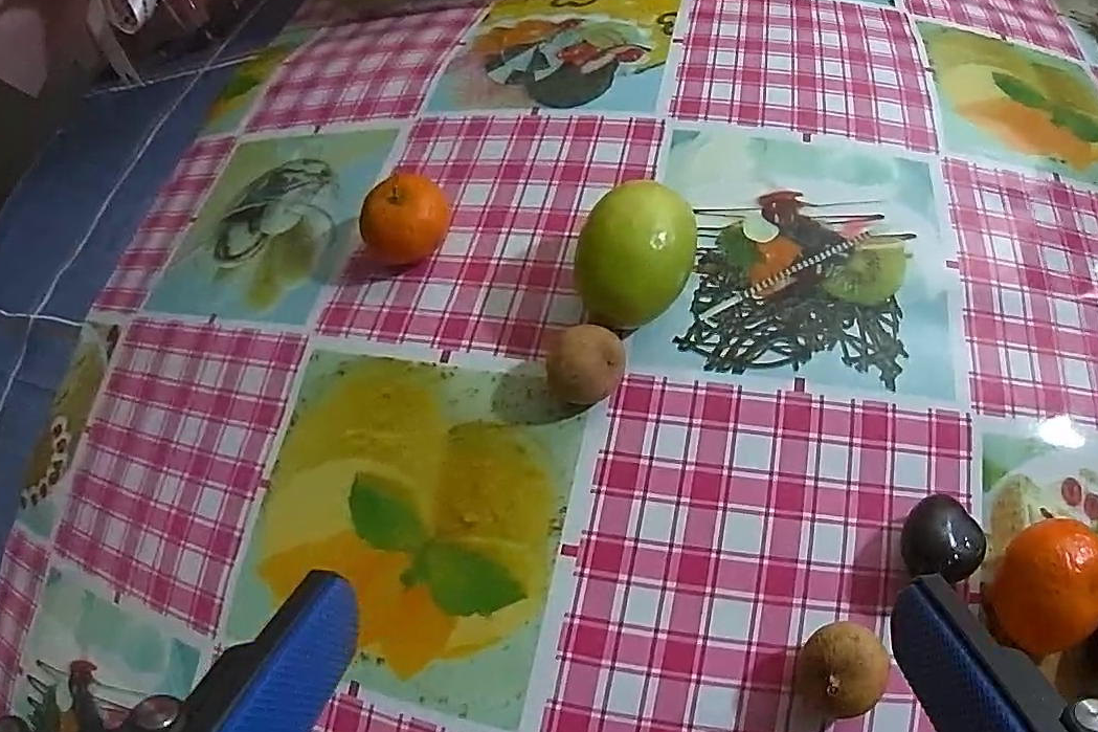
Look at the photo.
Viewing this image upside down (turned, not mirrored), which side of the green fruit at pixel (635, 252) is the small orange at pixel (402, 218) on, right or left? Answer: right
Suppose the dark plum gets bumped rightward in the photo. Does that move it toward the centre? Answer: no
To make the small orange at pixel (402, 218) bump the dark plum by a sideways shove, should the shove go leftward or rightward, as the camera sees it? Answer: rightward
